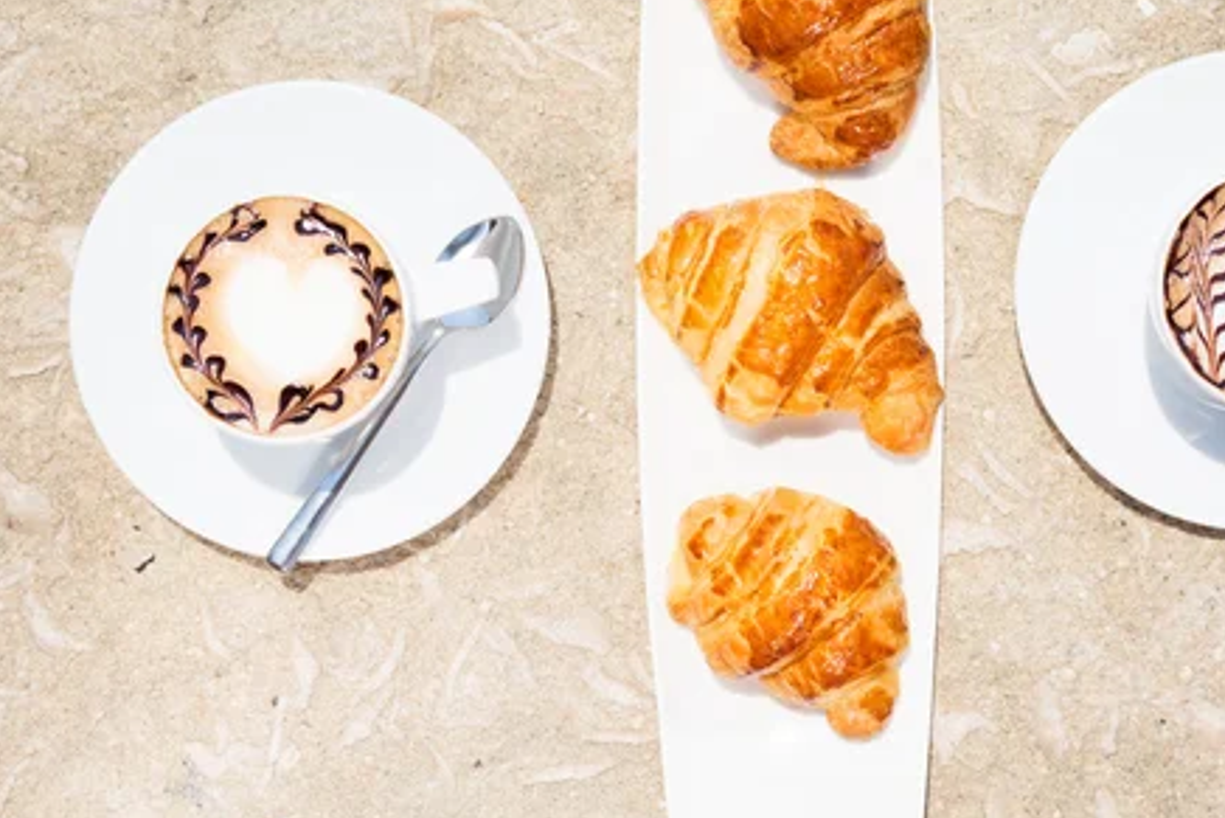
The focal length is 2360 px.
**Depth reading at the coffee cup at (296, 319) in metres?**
0.74 m

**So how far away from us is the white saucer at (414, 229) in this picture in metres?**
0.77 m

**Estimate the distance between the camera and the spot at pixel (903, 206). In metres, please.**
0.78 m

